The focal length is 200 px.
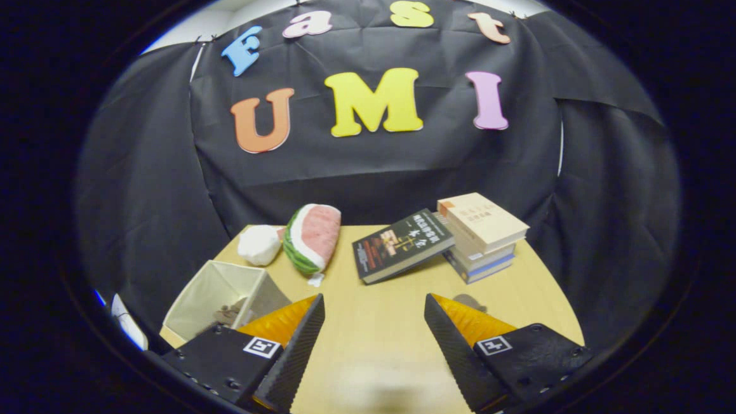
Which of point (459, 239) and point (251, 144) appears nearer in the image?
point (459, 239)

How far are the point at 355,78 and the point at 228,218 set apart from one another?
1.011 metres

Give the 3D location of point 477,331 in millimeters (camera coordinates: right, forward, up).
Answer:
(57, 78, -77)

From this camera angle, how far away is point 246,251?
539 millimetres

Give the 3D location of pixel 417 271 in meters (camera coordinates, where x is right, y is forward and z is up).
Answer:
(0.132, 0.517, -0.200)

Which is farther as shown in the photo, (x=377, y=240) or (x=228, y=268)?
(x=377, y=240)

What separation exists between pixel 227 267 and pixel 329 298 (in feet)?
0.879

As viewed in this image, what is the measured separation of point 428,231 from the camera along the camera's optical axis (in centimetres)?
51.9

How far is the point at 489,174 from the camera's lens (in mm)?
758

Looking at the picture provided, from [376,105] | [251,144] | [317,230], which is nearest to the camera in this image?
[317,230]

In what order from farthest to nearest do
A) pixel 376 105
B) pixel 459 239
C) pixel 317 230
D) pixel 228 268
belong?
pixel 376 105 → pixel 317 230 → pixel 459 239 → pixel 228 268

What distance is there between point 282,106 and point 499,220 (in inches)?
36.01

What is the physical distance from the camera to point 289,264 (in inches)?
23.84

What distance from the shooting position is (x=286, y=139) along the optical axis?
29.87 inches

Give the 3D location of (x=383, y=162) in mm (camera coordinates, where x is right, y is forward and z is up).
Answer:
(60, 769, 197)

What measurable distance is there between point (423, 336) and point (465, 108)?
0.855m

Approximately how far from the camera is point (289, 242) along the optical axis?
514mm

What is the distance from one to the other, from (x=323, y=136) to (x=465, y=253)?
67.6 cm

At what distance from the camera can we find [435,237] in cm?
48.9

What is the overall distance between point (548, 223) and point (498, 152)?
533 millimetres

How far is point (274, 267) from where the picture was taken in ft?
1.949

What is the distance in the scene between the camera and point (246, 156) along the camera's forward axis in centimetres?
79.5

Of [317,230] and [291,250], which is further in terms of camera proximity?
[317,230]
